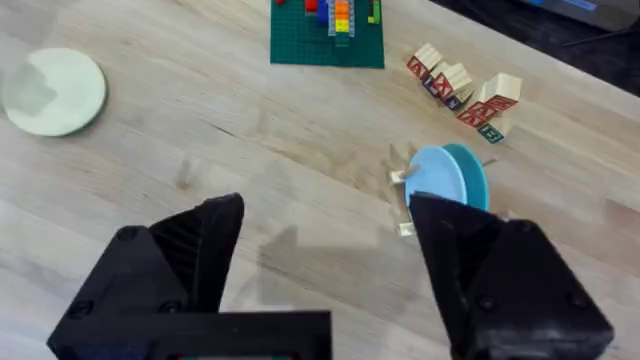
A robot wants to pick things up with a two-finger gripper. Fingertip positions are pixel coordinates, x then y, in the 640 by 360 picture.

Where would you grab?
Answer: [[444, 48], [445, 107]]

